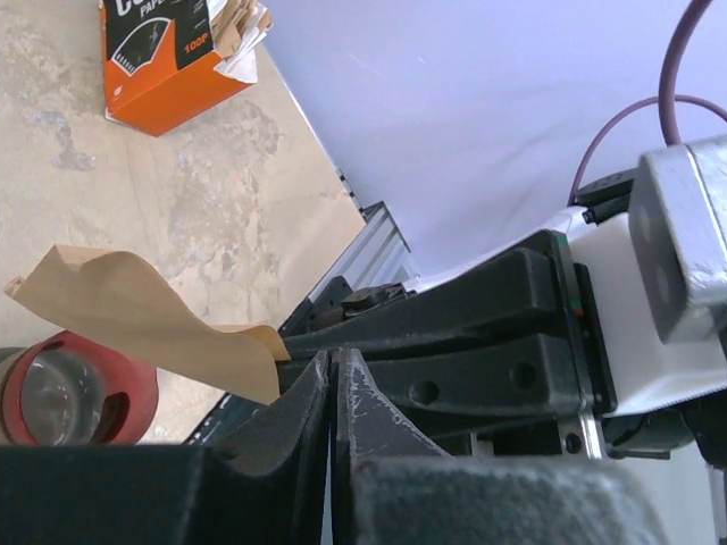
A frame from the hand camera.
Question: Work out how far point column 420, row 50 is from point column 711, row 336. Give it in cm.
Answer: 60.7

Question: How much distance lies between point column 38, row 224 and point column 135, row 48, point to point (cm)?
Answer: 18.3

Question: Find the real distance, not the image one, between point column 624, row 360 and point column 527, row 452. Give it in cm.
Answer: 4.5

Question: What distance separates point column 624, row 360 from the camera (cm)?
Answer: 14.3

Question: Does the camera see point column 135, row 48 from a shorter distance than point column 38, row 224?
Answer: nope

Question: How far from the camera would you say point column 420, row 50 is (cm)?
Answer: 64.5

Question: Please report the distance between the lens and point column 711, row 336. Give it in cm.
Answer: 12.2

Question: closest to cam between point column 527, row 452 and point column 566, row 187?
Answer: point column 527, row 452

